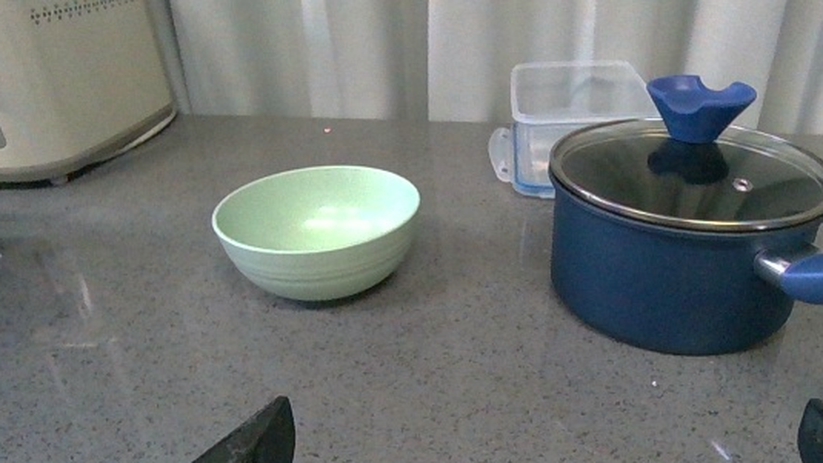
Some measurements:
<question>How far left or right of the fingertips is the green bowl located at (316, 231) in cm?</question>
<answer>left by 13.9 centimetres</answer>
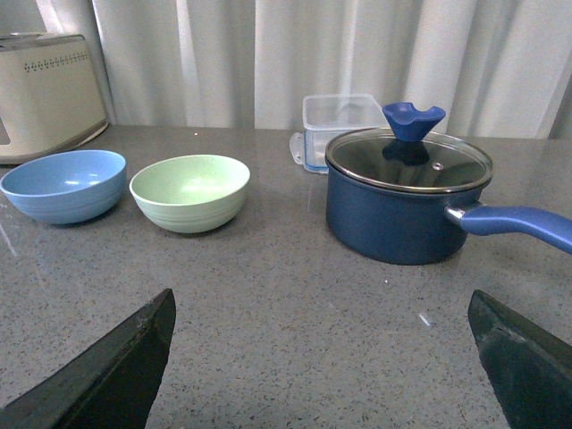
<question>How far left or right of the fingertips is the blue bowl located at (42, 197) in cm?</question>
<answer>left by 26.6 centimetres</answer>
